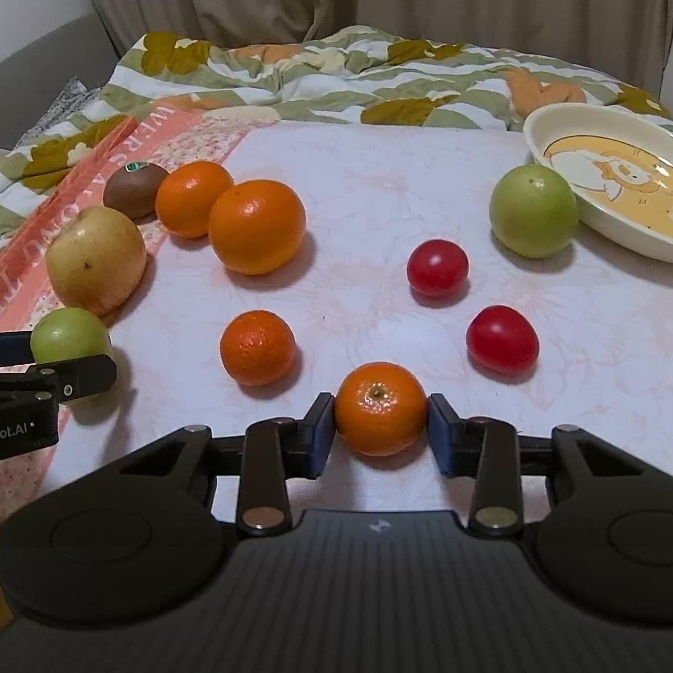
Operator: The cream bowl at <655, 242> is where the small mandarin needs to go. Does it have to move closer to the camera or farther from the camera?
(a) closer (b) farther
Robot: (b)
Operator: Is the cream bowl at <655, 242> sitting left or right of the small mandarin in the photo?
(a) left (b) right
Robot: (b)
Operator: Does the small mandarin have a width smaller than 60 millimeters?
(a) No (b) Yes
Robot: (b)
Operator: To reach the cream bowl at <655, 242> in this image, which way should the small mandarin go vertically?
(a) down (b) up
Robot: (b)
